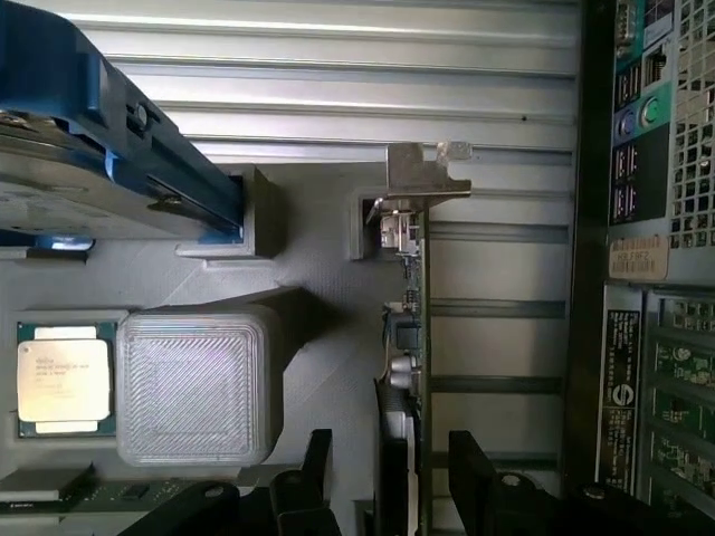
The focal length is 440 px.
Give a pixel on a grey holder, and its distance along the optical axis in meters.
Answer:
(325, 280), 0.222 meters

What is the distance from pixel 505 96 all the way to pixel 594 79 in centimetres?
4.2

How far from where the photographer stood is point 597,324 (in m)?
0.209

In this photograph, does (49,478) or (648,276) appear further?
(49,478)

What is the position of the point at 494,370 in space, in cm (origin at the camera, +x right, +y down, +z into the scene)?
(7.2, 5.1, 22.9)

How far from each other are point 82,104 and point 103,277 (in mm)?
171

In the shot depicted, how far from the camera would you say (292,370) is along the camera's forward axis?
221 mm

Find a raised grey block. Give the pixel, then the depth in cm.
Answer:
[199,385], 7.9 cm

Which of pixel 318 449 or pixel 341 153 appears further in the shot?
pixel 341 153

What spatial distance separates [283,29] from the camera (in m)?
0.228

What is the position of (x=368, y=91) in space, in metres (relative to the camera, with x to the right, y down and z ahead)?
(0.006, -0.095, 0.229)

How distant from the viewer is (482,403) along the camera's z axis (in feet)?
0.750

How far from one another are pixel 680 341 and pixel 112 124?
0.733 ft

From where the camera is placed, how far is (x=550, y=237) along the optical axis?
23.0 cm

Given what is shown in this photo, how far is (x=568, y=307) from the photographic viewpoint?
0.212 metres

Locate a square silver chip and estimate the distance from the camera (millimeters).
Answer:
[63, 381], 202 millimeters

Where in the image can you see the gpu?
(410, 336)

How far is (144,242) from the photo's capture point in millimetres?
219

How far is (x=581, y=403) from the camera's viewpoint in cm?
21.0

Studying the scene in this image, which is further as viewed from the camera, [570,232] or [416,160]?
[570,232]

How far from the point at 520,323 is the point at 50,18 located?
0.220m
